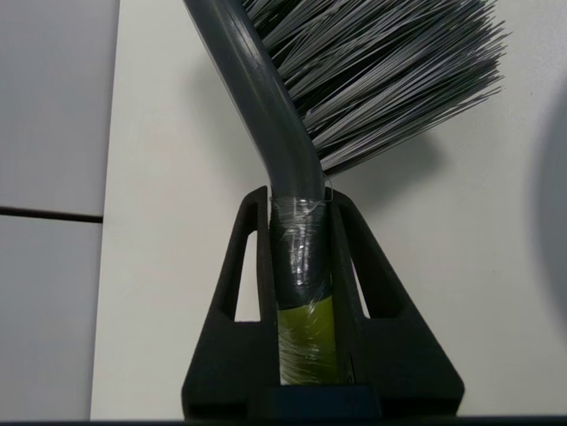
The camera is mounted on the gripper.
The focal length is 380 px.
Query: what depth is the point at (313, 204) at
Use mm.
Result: Maybe 111 mm.
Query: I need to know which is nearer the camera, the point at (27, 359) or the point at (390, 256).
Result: The point at (390, 256), I think.
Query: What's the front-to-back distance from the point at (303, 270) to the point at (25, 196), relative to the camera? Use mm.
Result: That's about 115 mm.
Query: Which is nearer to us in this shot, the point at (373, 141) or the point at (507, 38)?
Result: That's the point at (373, 141).
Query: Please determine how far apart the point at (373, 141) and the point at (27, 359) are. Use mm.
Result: Approximately 230 mm.
